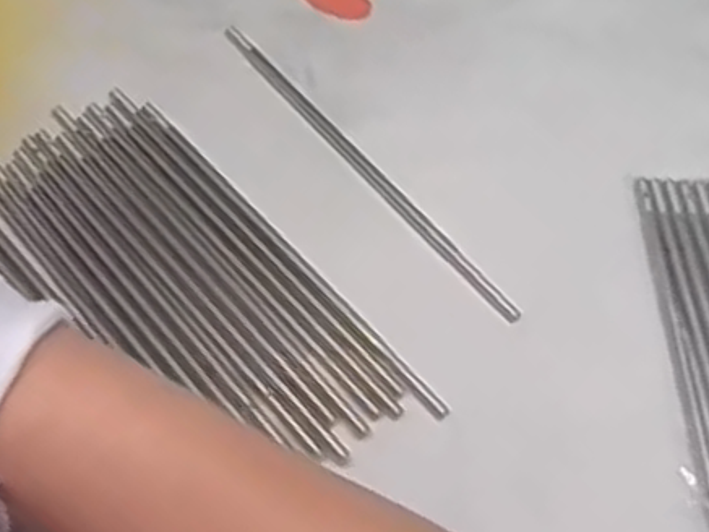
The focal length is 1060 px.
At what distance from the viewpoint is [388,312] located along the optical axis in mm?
410

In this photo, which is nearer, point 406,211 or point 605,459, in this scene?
point 605,459

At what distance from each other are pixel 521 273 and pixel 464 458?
8.4 centimetres

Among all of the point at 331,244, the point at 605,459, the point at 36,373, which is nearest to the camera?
the point at 36,373

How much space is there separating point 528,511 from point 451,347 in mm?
70

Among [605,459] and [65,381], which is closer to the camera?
[65,381]

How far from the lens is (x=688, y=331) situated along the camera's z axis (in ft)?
1.299

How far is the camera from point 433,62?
476 millimetres

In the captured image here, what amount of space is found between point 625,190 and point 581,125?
1.50 inches

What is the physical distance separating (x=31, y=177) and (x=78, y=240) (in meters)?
0.039

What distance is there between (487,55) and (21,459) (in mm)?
305

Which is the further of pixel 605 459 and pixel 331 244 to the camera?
pixel 331 244

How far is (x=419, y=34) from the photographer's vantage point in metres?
0.485

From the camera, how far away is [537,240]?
42.5 centimetres

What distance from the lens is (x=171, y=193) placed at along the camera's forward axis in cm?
44.0

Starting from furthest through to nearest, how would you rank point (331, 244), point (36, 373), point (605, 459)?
1. point (331, 244)
2. point (605, 459)
3. point (36, 373)

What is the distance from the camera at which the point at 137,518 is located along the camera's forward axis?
256 millimetres

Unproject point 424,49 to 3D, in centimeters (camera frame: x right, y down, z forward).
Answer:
(3.1, -9.7, 47.9)

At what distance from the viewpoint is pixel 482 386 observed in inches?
15.31

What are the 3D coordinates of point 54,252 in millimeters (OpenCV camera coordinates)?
(-119, -5, 421)

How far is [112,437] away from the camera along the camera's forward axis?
0.247 m

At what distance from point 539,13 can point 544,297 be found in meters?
0.151

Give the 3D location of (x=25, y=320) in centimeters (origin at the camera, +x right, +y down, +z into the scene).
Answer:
(-7.9, 1.3, 25.4)
